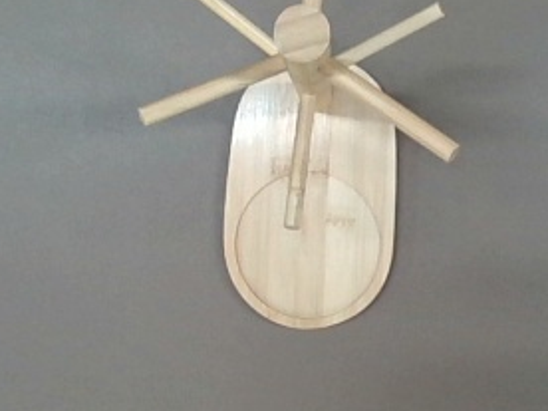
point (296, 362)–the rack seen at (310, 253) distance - 9.4 cm.
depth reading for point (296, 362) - 63.9 cm.
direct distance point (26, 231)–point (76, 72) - 13.6 cm.
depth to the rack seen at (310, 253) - 62.6 cm.
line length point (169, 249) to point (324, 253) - 12.8 cm.
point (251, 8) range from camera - 62.9 cm.
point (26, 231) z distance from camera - 65.0 cm.
